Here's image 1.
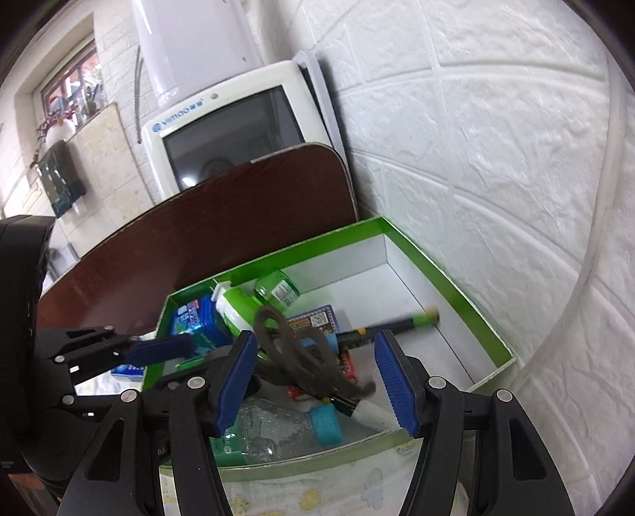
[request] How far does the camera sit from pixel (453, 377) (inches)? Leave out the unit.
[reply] 6.7
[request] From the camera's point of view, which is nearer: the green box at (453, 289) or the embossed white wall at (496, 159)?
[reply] embossed white wall
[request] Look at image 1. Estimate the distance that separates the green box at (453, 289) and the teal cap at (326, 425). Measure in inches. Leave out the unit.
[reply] 5.2
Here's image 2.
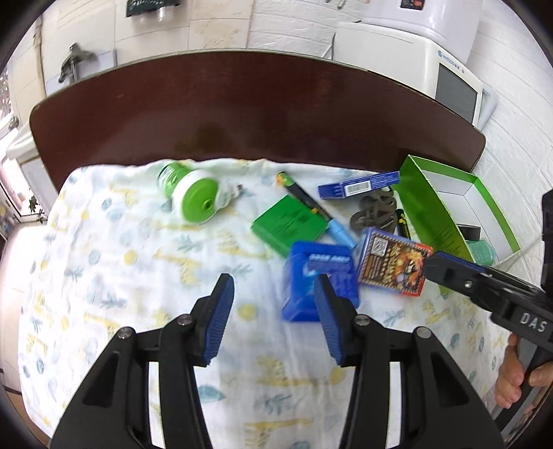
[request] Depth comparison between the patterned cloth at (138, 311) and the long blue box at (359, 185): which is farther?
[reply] long blue box
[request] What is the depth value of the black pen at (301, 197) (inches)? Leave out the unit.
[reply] 10.2
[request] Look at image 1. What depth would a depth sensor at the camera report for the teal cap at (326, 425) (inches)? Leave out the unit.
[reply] 5.4
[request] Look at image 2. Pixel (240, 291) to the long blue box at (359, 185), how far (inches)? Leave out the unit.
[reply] 7.0
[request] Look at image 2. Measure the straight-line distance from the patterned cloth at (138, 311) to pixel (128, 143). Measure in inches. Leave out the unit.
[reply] 8.1
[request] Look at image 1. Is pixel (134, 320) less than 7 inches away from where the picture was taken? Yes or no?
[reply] No
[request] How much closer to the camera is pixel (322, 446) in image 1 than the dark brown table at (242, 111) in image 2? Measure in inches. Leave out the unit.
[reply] 3.2
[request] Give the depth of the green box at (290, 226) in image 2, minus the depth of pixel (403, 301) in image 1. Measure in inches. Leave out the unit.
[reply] -1.3
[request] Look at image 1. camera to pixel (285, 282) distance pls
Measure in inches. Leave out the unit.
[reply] 9.5
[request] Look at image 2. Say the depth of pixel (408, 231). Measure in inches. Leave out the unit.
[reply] 9.7
